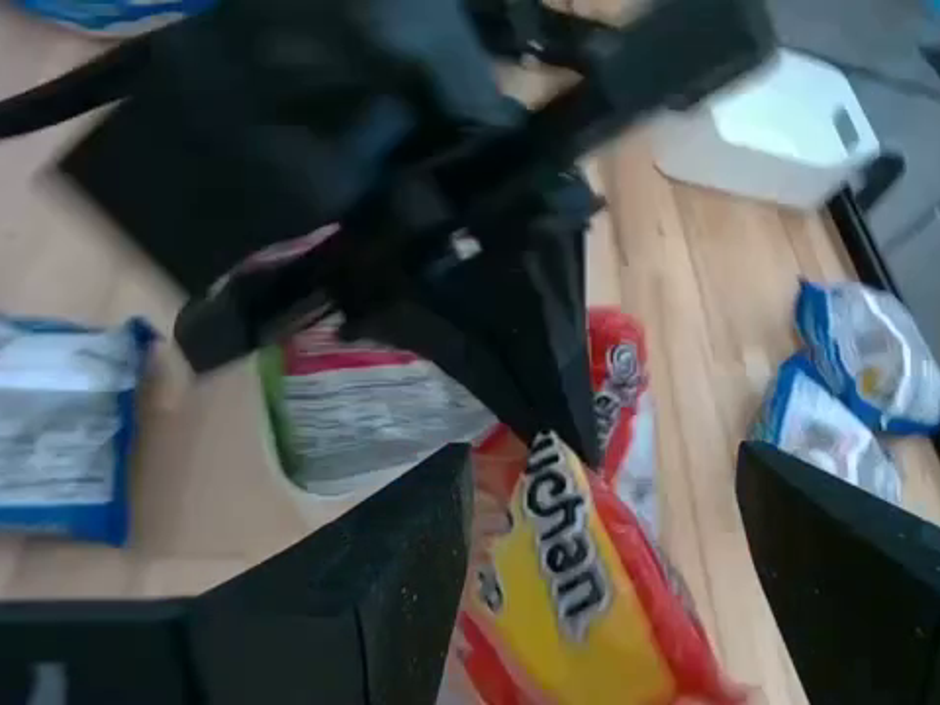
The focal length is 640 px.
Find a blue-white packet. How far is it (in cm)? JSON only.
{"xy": [34, 375], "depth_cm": 27.9}
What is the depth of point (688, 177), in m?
0.579
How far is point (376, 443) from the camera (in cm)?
28.9
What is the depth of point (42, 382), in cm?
27.9
